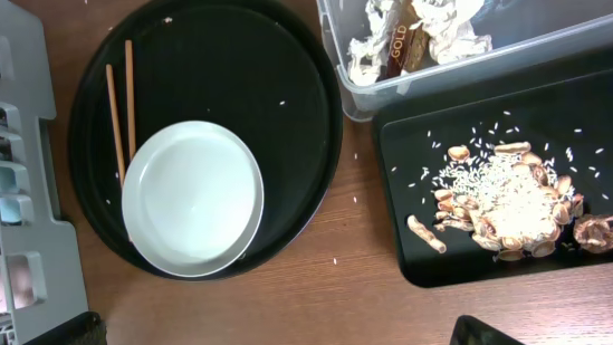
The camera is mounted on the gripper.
**Question:** Measuring sideways from the pale grey plate at pixel (193, 198), which edge of the frame, right or left, could a ruler reach only in the longest distance?
Options: right | left
**Answer:** right

**Question:** To tow the black rectangular tray at pixel (412, 168) toward the nearer side edge of the picture, do you pull it right?
Options: no | yes
**Answer:** yes

